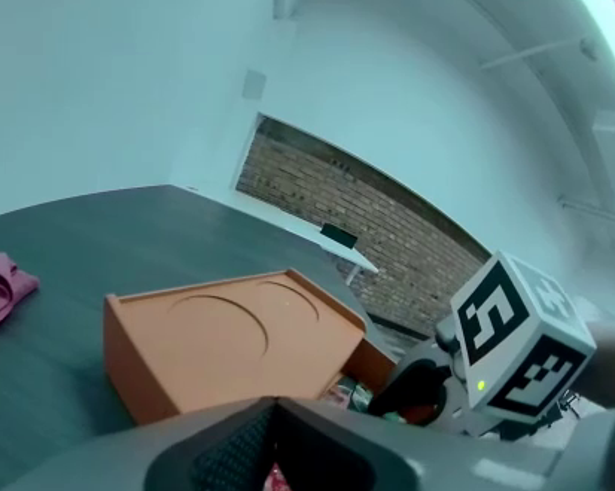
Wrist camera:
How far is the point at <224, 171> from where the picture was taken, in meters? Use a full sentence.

The distance between the lens and the point at <224, 171> is 1.52 meters.

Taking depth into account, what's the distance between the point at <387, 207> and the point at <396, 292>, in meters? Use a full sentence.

A straight line from the point at <387, 207> to the point at <396, 292> would be 0.86 meters long.

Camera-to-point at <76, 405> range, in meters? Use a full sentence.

The camera sees the point at <76, 405> at a depth of 0.08 meters.

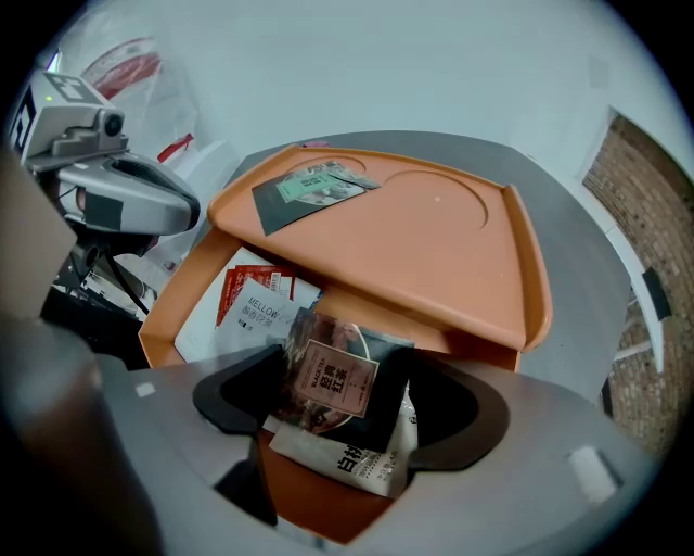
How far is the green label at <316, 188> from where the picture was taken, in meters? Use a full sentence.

The distance between the lens and the green label at <316, 188> is 0.12 meters.

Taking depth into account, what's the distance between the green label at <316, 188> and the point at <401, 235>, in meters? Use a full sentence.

A straight line from the green label at <316, 188> to the point at <401, 235> would be 0.07 meters long.

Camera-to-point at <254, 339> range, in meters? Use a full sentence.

The camera sees the point at <254, 339> at a depth of 0.10 meters.

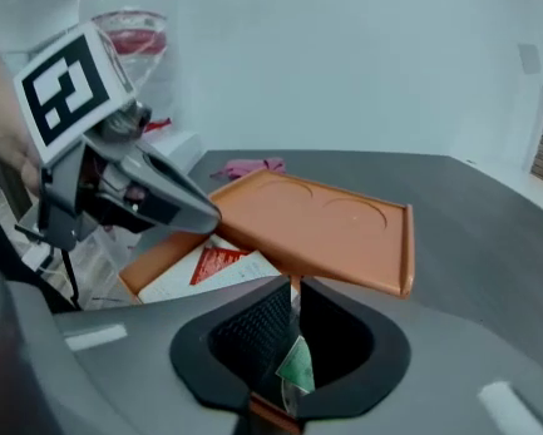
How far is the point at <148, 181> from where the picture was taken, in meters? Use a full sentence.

The distance between the lens and the point at <148, 181> is 0.12 meters.

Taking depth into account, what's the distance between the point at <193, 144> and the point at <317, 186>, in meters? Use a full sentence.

A straight line from the point at <193, 144> to the point at <317, 186> would be 0.42 meters long.

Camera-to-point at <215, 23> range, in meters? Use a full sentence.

The camera sees the point at <215, 23> at a depth of 0.40 meters.

